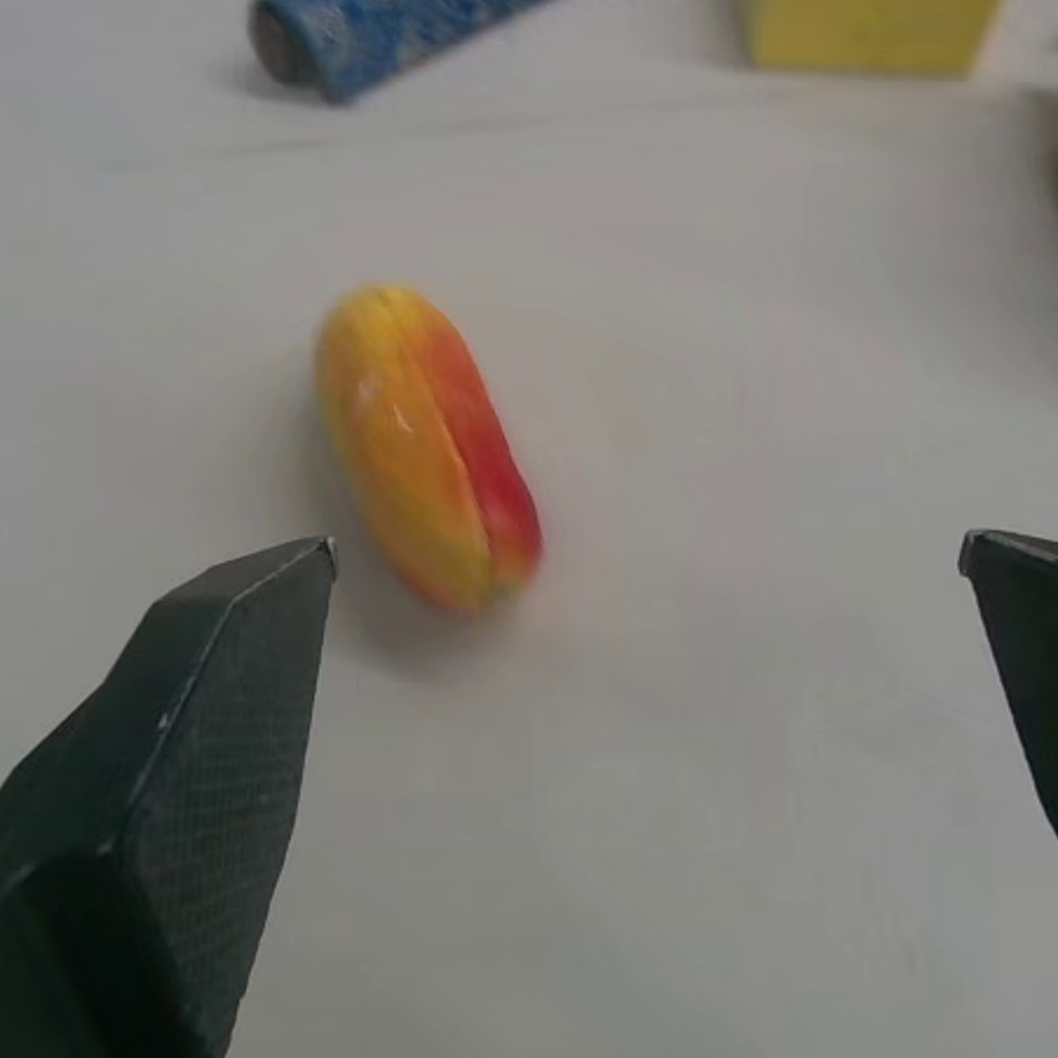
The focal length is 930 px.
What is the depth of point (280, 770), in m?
0.082
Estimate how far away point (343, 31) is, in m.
0.386
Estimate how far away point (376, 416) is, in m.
0.244
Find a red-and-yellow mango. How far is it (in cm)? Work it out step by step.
Pixel: (428, 442)
Edge pixels: (351, 477), (499, 416)
Span in pixels = sqrt((499 - 351)^2 + (477 - 416)^2) = 160 px
Physical span ≈ 4.3 cm
Distance from the camera = focal length * physical span / span in pixels = 930 * 4.3 / 160 = 25.0 cm
